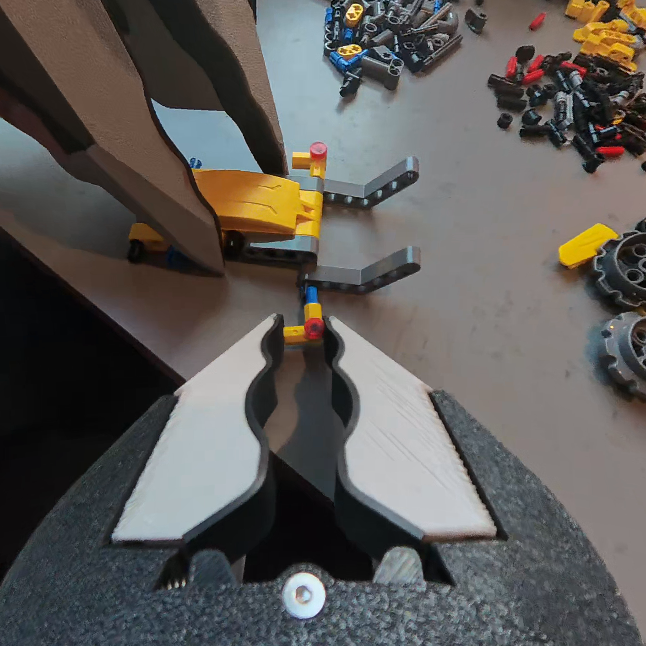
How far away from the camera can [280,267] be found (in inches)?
6.57

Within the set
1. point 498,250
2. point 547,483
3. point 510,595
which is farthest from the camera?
point 498,250

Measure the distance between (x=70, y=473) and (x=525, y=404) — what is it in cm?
25.6

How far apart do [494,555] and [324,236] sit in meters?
0.145

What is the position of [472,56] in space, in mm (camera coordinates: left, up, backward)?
(-93, 164, -255)

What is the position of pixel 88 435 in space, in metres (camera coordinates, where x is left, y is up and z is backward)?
(0.157, -0.077, -0.234)

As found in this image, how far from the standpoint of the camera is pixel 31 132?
11.7cm

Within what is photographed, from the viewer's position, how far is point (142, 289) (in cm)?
15.2

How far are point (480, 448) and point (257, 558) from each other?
0.100 metres

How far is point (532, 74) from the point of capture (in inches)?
9.79

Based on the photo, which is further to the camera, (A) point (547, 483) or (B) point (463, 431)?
(A) point (547, 483)

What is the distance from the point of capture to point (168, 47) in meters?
0.145

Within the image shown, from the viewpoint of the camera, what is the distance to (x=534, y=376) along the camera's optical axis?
0.162 metres

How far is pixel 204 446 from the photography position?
0.077m

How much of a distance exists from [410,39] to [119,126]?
210 mm

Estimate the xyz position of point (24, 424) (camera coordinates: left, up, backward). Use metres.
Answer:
(0.190, -0.066, -0.222)

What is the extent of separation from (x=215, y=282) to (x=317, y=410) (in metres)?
0.070

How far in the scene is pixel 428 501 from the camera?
0.067m

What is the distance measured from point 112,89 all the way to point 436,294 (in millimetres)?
138

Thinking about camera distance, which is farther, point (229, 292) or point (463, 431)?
point (229, 292)

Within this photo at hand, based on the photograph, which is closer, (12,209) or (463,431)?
(463,431)

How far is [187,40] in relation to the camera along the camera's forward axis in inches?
5.35

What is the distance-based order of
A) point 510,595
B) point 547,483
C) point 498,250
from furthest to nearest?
point 498,250 → point 547,483 → point 510,595
